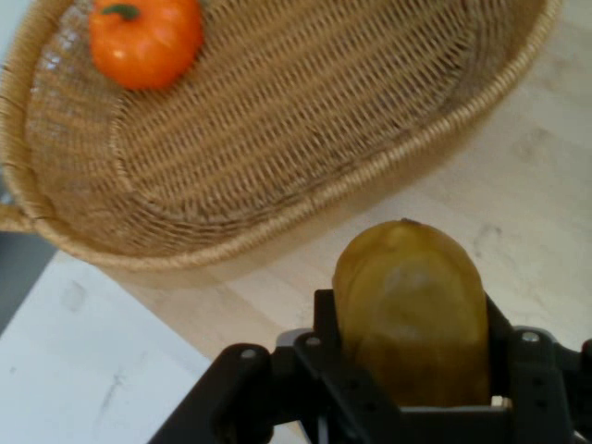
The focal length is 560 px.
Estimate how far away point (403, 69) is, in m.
0.373
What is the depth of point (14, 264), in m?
0.435
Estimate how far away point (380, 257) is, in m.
0.153
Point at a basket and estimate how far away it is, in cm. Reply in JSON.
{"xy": [307, 97], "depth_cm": 38.7}
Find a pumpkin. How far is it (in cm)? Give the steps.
Position in the image: (146, 42)
Edge pixels: (91, 44), (201, 44)
Apparent span = 201 − 91 = 110 px
Real span ≈ 7.4 cm
Distance = focal length × real span ÷ apparent span = 560 × 7.4 ÷ 110 = 37.7 cm
